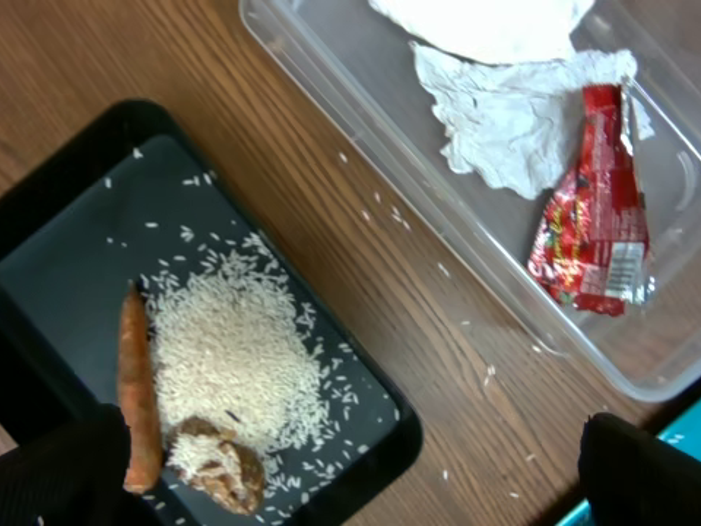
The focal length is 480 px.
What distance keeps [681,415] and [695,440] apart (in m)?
0.020

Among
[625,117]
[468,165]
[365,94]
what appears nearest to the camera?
[365,94]

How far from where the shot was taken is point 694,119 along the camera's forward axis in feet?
1.015

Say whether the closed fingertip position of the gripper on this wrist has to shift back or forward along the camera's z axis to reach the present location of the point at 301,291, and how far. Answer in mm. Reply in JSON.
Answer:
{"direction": "forward", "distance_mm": 211}

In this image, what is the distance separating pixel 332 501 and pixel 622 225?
0.807 ft

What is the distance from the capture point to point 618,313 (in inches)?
10.77

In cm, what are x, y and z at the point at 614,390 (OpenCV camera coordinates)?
(17.7, 8.6, 31.4)

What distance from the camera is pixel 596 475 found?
89 millimetres

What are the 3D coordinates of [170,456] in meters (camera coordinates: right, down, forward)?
(-0.111, 0.119, 0.291)

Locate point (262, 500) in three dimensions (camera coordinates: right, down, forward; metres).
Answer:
(-0.057, 0.152, 0.303)

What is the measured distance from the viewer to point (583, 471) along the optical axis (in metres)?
0.096

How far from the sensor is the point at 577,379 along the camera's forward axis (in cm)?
31.3

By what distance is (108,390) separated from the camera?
305 mm

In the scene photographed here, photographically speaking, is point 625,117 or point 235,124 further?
point 235,124

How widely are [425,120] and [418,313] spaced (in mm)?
125

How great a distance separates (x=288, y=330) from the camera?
30.5 cm

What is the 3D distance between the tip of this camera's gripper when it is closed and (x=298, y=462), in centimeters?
23.4

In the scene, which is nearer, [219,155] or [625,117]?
[625,117]

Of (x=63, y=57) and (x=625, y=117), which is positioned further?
(x=63, y=57)

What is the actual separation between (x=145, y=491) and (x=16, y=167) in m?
0.223

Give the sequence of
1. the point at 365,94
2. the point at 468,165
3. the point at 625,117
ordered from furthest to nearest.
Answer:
the point at 468,165 > the point at 625,117 > the point at 365,94

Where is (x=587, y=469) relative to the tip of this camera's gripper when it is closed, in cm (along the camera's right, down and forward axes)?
(4.7, 0.7, -0.2)

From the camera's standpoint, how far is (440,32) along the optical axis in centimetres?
29.1

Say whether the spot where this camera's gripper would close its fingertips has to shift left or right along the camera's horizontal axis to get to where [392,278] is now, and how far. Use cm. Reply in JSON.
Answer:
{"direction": "right", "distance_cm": 2.7}

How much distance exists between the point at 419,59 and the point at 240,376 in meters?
0.229

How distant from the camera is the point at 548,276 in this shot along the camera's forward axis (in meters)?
0.292
